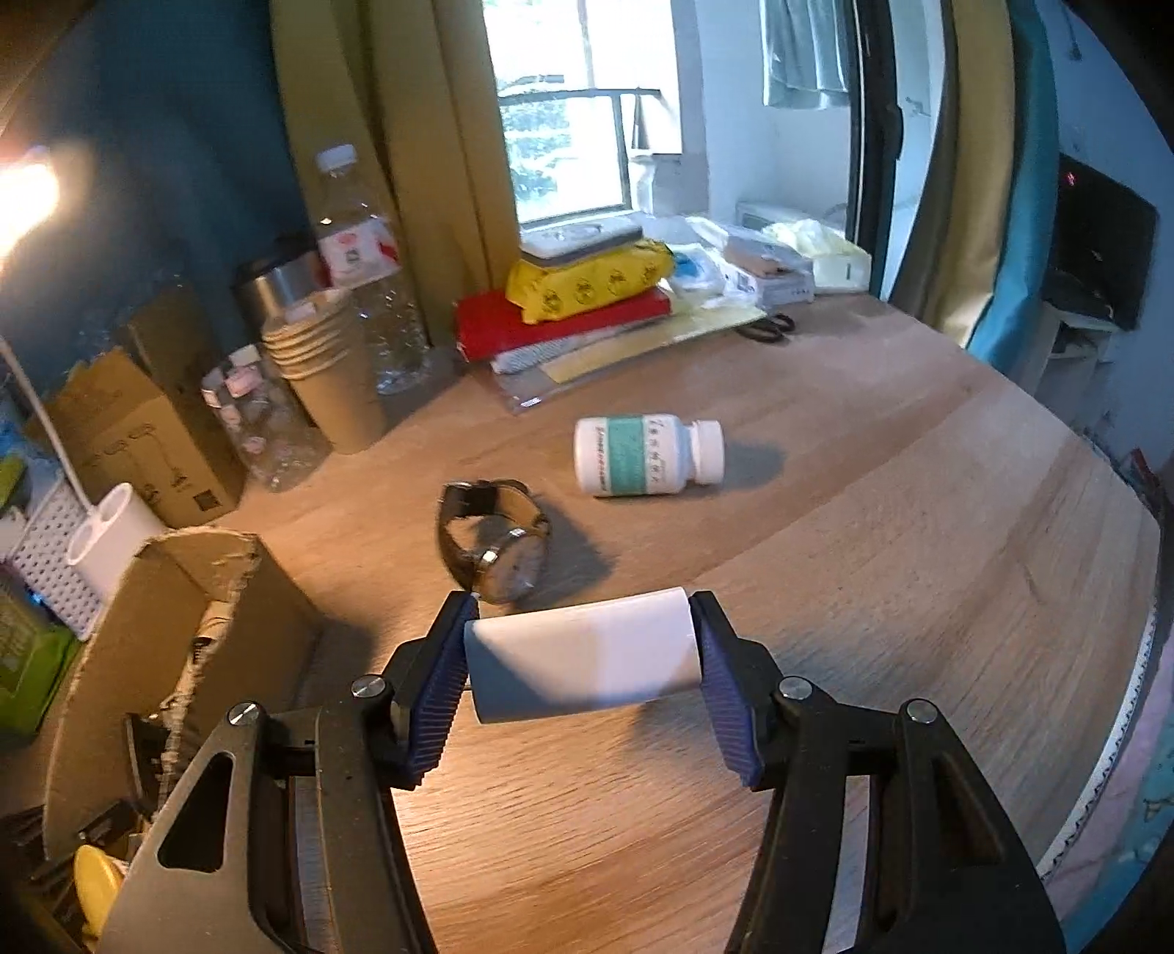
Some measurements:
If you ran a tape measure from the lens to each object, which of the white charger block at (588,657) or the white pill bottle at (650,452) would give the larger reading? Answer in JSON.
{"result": "the white pill bottle"}
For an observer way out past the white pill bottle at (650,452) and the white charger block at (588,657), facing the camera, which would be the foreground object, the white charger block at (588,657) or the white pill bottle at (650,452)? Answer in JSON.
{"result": "the white pill bottle"}
